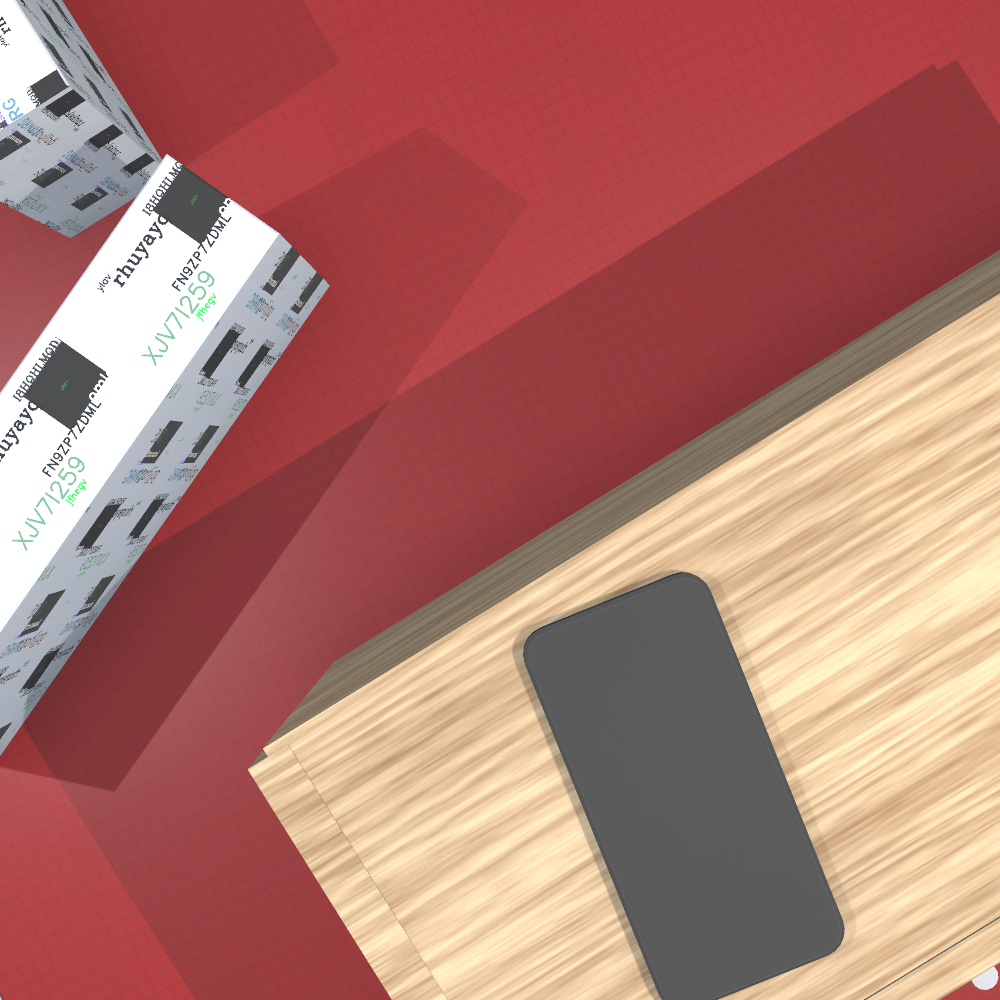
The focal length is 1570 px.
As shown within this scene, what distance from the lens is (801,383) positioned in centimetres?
73.1

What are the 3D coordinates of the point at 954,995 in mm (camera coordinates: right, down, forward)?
(236, 258, 818)

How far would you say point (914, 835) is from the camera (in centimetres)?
57.0

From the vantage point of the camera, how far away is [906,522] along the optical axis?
567 mm

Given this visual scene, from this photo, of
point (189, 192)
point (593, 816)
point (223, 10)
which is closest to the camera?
point (593, 816)

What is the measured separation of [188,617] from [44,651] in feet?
0.300

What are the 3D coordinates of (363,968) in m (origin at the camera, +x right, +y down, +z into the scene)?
(-0.071, 0.243, 0.818)

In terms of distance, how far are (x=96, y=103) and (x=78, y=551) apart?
0.191m

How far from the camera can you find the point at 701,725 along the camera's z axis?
0.561 meters

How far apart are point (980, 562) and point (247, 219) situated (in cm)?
30.8

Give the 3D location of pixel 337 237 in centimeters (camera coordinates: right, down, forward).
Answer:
(-8.3, -13.5, 80.8)

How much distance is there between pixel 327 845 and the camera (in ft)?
1.869

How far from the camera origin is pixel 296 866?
0.816 m

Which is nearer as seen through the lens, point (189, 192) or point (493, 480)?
point (189, 192)

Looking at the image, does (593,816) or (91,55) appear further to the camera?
(91,55)

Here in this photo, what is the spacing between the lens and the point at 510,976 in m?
0.571

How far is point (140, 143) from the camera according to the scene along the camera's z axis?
0.749 metres

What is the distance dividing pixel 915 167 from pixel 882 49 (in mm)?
63

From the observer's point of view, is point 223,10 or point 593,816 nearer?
point 593,816

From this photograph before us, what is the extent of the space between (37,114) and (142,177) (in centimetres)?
15.9

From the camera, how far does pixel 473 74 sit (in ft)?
2.645

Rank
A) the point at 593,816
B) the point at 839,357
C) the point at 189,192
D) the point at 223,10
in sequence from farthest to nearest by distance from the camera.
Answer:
the point at 223,10
the point at 839,357
the point at 189,192
the point at 593,816

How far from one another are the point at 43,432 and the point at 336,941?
33.5 cm
